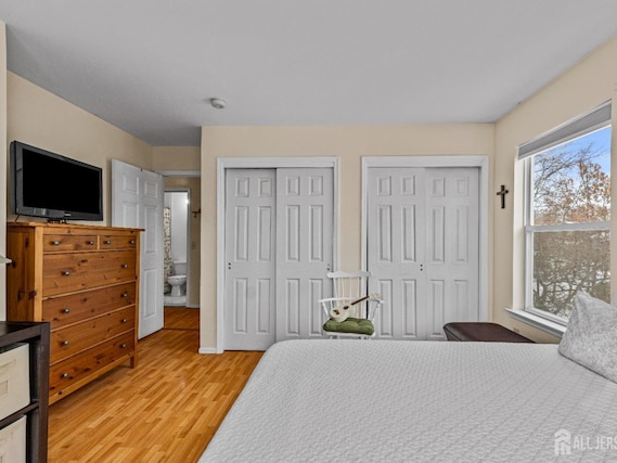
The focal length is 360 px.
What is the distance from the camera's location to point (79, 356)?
8.87 feet

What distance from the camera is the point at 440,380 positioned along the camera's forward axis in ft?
4.59

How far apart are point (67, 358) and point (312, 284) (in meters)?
2.16

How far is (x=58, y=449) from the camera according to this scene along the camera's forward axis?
2107 mm

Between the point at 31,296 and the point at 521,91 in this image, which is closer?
the point at 31,296

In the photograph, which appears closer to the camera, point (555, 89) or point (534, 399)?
point (534, 399)

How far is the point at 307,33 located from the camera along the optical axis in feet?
6.79

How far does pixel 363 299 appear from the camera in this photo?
10.9 feet

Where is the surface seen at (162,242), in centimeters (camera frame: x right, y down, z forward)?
(-194, 14, 481)

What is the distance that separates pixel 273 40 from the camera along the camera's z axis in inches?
85.0

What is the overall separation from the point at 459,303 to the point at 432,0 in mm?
2925

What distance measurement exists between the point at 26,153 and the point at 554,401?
3340mm

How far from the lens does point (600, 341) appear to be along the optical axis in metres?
1.45

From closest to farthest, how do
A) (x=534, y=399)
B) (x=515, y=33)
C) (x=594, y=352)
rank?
(x=534, y=399), (x=594, y=352), (x=515, y=33)

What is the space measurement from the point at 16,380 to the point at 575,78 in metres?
3.68

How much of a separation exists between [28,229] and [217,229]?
5.59 ft

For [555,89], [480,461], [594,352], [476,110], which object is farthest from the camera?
[476,110]

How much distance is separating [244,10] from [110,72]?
4.33 feet

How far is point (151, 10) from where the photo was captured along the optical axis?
1.89 metres

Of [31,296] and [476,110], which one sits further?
[476,110]

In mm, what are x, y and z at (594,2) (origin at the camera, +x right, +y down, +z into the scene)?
(1436, -1147, 1727)

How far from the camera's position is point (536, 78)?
8.45 feet

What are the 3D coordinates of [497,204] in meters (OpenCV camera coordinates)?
(1.91, -0.27, 3.53)
